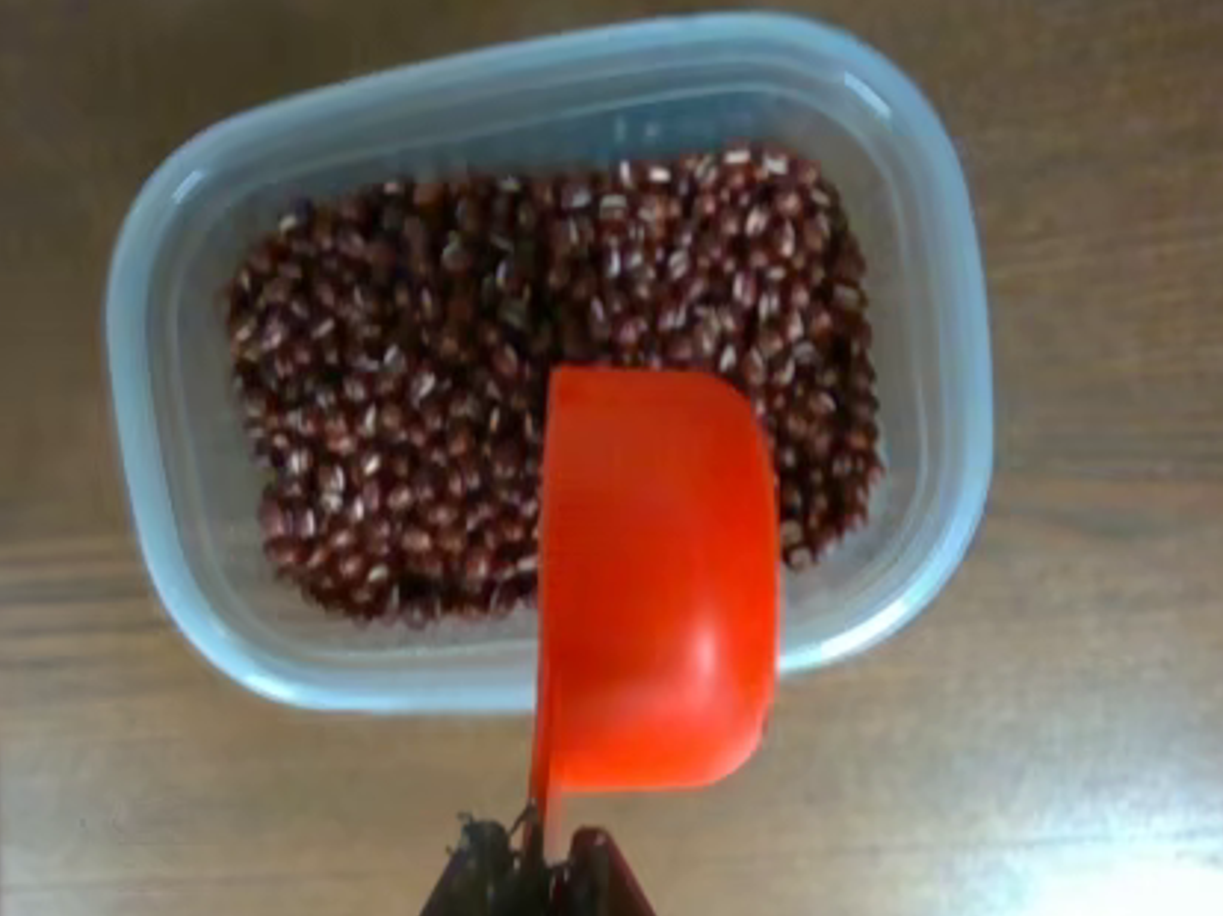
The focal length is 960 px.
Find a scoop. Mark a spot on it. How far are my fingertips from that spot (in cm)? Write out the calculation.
Where the fingertips would meet: pixel (551, 876), depth ≈ 9.5 cm
Scoop: pixel (657, 669), depth ≈ 10.6 cm
Forward = object depth - fingertip depth = 10.6 - 9.5 = 1.1 cm
Right of the fingertips ≈ 1.2 cm
Down from the fingertips ≈ -1.9 cm
Straight-line distance = √(forward² + right² + down²) = √(1.1² + 1.2² + (-1.9)²) = 2.5 cm
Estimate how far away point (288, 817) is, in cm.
27.0
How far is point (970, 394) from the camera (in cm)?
16.1
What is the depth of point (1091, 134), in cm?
22.2
